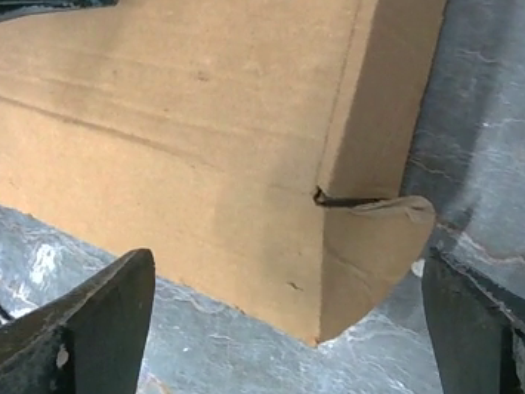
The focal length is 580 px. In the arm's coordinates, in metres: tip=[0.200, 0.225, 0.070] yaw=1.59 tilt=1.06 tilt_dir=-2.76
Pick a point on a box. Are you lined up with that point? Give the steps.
Box: at (216, 122)
Where the gripper would land if it went straight down: (312, 262)
Offset right in the picture: about -0.028 m
Offset up in the picture: about 0.042 m
Picture right, in the arm's axes = (cos(yaw), sin(yaw)) = (cos(1.59), sin(1.59)) = (-0.019, 1.000)
Picture up, in the arm's axes = (-sin(yaw), cos(yaw)) = (-1.000, -0.019)
Move = offset right * picture right + offset up * picture up = -0.028 * (-0.019, 1.000) + 0.042 * (-1.000, -0.019) = (-0.041, -0.029) m
New position = tip + move = (0.200, 0.225) + (-0.041, -0.029) = (0.159, 0.196) m
Distance to move = sqrt((-0.041)^2 + (-0.029)^2) = 0.050 m
Lined up (within 0.02 m)? 0.050 >= 0.02, so no
